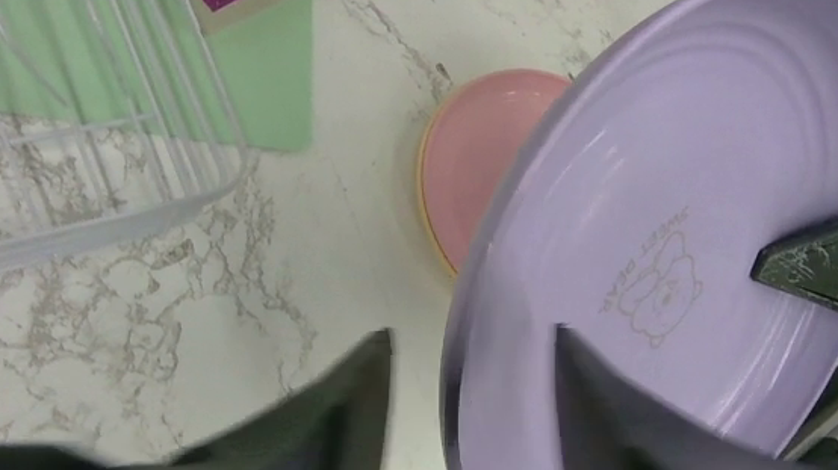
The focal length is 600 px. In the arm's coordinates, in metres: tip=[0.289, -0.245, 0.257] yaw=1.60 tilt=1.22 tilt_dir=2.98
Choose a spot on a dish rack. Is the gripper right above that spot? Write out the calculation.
Dish rack: pixel (80, 180)
Where the gripper would land: (464, 345)
Offset right in the picture ≈ -0.127 m
Offset up in the picture ≈ 0.118 m
Picture right, in the arm's axes = (cos(yaw), sin(yaw)) = (cos(1.60), sin(1.60)) = (-0.029, 1.000)
Picture up, in the arm's axes = (-sin(yaw), cos(yaw)) = (-1.000, -0.029)
Move = offset right × picture right + offset up × picture up = -0.127 × (-0.029, 1.000) + 0.118 × (-1.000, -0.029) = (-0.114, -0.130) m
Goal = tip + move = (0.289, -0.245) + (-0.114, -0.130) = (0.175, -0.375) m
Distance to move = √((-0.114)² + (-0.130)²) = 0.173 m
Lined up (within 0.02 m)? 0.173 ≥ 0.02, so no
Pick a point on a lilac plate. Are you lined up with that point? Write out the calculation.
Lilac plate: pixel (738, 123)
Where the gripper would land: (464, 345)
Offset right in the picture ≈ 0.086 m
Offset up in the picture ≈ 0.074 m
Picture right, in the arm's axes = (cos(yaw), sin(yaw)) = (cos(1.60), sin(1.60)) = (-0.029, 1.000)
Picture up, in the arm's axes = (-sin(yaw), cos(yaw)) = (-1.000, -0.029)
Move = offset right × picture right + offset up × picture up = 0.086 × (-0.029, 1.000) + 0.074 × (-1.000, -0.029) = (-0.076, 0.084) m
Goal = tip + move = (0.289, -0.245) + (-0.076, 0.084) = (0.213, -0.161) m
Distance to move = √((-0.076)² + 0.084²) = 0.113 m
Lined up (within 0.02 m)? 0.113 ≥ 0.02, so no
